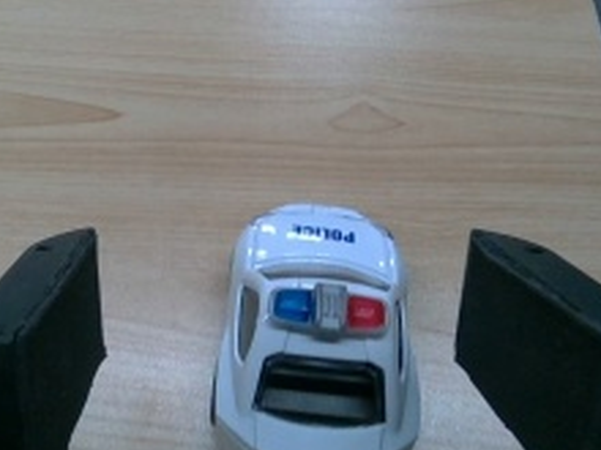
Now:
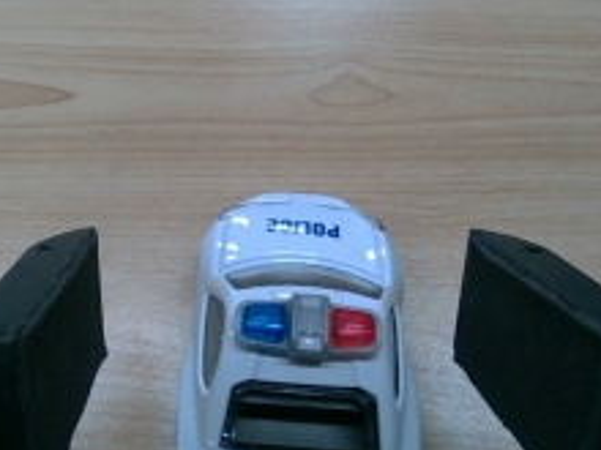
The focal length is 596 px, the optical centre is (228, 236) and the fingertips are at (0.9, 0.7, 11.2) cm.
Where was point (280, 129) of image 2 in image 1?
[302, 150]
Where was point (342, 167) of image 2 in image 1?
[356, 185]
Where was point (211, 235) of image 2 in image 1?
[244, 238]
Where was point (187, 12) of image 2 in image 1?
[221, 45]
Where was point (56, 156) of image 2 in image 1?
[104, 168]
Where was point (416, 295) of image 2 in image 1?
[418, 297]
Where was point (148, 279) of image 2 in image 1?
[185, 276]
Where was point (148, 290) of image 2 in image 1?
[185, 285]
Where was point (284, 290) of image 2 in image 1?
[308, 280]
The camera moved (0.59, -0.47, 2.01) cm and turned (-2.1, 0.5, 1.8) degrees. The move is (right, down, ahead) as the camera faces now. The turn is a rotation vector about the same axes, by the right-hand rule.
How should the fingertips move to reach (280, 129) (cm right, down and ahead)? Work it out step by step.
In image 1: (302, 150)
Lens distortion: small
With the camera's turn undone = (302, 150) rotated by (2.1, -0.5, -1.8) degrees = (294, 125)
Shift in x = 294 - 280 = 14 px
Pixels from centre = 294 - 228 = 66 px
Depth = (focal length * move right - pixels from centre * move ahead) / shift = (596 * 0.59 - 66 * 2.01) / 14 = (351.64 - 132.66) / 14 = 218.98 / 14 = 15.6 cm
Right of the camera = (x - centre x) * depth / focal length = (280 - 228) * 15.6 / 596 = 1.4 cm
Down from the camera = (y - centre y) * depth / focal length = (129 - 236) * 15.6 / 596 = -2.8 cm
From the fingertips = (right, down, depth) - fingertips = (1.4, -2.8, 15.6) - (0.9, 0.7, 11.2) = (0.5, -3.5, 4.4) cm
Is that point where the fingertips would close? no
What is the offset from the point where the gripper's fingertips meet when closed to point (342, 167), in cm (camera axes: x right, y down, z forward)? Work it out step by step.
In image 1: (356, 185)
Lens distortion: small
With the camera's turn undone = (356, 185) rotated by (2.1, -0.5, -1.8) degrees = (349, 159)
Shift in y = 159 - 167 = -8 px, too small to triangulate
Depth ≈ 14.7 cm
Right of the camera = (x - centre x) * depth / focal length = (342 - 228) * 14.7 / 596 = 2.8 cm
Down from the camera = (y - centre y) * depth / focal length = (167 - 236) * 14.7 / 596 = -1.7 cm
From the fingertips = (right, down, depth) - fingertips = (2.8, -1.7, 14.7) - (0.9, 0.7, 11.2) = (1.9, -2.4, 3.5) cm
Is that point where the fingertips would close? no
